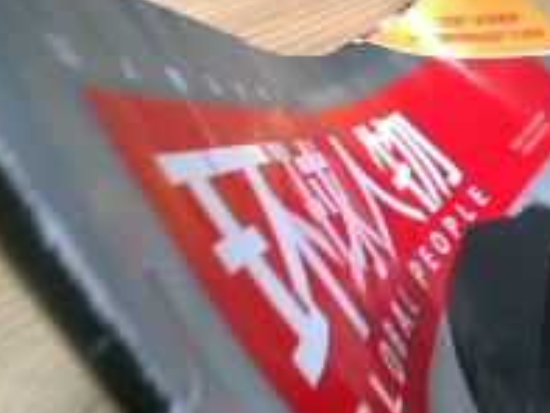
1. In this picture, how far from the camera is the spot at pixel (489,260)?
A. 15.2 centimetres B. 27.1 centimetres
A.
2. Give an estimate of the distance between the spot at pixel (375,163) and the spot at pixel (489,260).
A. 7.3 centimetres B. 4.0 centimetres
B.
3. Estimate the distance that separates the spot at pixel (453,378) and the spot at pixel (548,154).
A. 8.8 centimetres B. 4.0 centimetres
A.
